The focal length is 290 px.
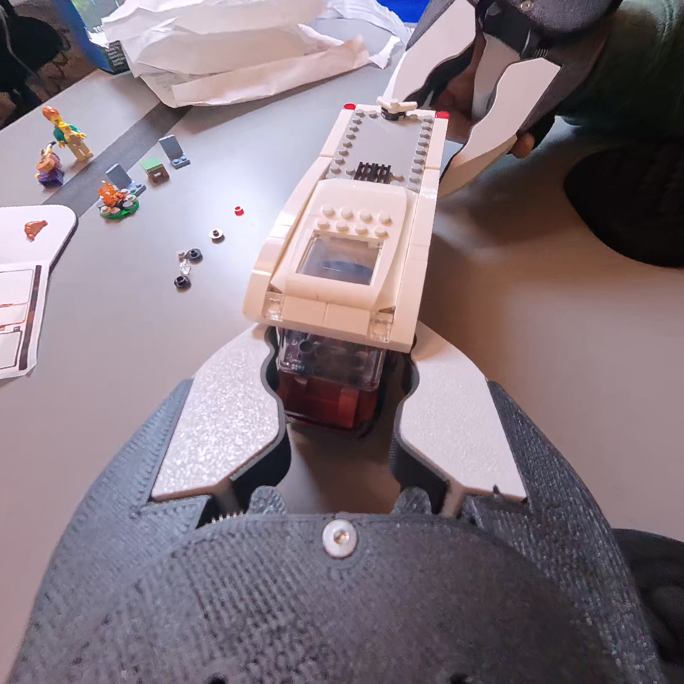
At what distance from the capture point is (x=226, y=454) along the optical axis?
2.68 inches

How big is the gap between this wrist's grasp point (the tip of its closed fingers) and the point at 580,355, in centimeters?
15.3

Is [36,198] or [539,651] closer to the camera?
[539,651]

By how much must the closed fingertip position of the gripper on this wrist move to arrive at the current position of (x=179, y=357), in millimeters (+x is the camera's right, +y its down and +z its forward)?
(-105, 19, 42)

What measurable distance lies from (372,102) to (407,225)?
31.9 centimetres

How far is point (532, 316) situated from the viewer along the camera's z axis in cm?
19.3

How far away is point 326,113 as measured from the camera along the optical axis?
1.073ft

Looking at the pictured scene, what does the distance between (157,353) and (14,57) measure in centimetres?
212.5

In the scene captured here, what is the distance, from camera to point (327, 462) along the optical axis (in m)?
0.154

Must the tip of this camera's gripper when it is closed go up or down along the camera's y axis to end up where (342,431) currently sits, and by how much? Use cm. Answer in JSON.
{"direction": "down", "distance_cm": 5.7}

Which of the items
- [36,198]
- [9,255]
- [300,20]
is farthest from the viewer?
[300,20]

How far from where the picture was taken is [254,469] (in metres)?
0.067

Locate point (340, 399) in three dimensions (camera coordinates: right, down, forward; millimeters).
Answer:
(-1, 27, 133)

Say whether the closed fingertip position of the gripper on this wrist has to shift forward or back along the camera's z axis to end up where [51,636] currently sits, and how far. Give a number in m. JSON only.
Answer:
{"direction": "back", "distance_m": 0.102}

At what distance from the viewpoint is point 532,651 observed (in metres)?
0.039

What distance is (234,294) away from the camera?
20.9 centimetres

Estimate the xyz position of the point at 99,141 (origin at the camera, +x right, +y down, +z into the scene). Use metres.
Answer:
(-0.264, -0.219, 0.313)

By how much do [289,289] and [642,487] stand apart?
197mm

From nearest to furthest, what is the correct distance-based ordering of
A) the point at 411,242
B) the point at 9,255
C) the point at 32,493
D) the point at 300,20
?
the point at 411,242, the point at 32,493, the point at 9,255, the point at 300,20

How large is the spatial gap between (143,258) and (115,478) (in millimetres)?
221

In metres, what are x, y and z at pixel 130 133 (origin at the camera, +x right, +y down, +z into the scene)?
(-0.235, -0.233, 0.320)

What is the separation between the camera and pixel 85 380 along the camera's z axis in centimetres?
18.0

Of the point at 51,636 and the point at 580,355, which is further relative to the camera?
the point at 580,355

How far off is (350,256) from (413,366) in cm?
4.9

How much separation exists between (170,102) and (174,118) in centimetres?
2.9

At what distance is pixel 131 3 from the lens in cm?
25.6
